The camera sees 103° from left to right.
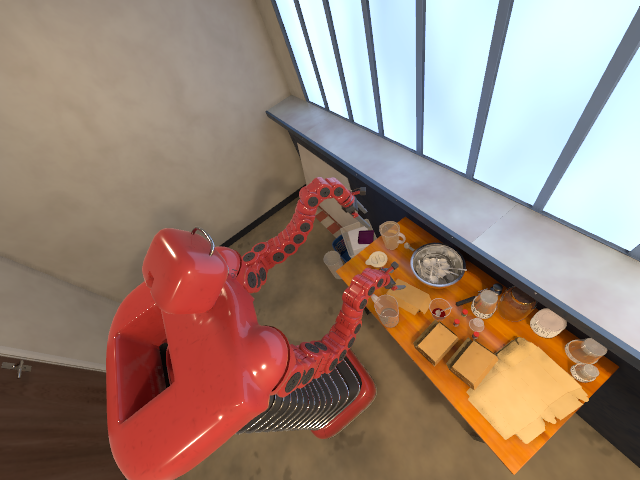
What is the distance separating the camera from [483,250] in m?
1.052

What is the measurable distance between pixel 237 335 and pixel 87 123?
216.1 centimetres

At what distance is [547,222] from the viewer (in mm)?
1038

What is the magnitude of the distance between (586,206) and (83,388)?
309.6 cm

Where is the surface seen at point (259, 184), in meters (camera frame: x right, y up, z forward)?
(-0.674, 0.618, 2.833)

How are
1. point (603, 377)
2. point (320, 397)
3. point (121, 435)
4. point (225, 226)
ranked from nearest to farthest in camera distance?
1. point (121, 435)
2. point (603, 377)
3. point (320, 397)
4. point (225, 226)

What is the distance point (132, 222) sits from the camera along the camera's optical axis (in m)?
2.345

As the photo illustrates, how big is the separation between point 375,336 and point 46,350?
239.1 cm

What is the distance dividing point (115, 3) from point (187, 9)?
411mm

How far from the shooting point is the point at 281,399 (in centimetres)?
97.5

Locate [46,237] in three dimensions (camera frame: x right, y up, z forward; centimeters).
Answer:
(-221.3, 2.0, 205.8)

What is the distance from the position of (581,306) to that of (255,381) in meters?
1.060

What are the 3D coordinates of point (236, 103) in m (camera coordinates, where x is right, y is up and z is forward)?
(-0.734, 1.200, 2.236)

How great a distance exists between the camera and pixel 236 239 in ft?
10.142

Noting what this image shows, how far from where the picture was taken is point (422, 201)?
4.209 ft

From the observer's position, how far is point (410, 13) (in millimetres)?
1007

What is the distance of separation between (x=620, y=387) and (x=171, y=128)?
10.072 feet

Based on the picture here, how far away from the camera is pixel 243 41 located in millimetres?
2007

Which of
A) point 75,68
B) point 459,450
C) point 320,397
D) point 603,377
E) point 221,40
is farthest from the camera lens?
point 221,40

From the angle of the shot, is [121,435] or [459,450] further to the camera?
[459,450]

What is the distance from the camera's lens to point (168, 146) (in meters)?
2.148

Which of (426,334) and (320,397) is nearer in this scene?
(426,334)

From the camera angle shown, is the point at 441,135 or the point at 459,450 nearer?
the point at 441,135
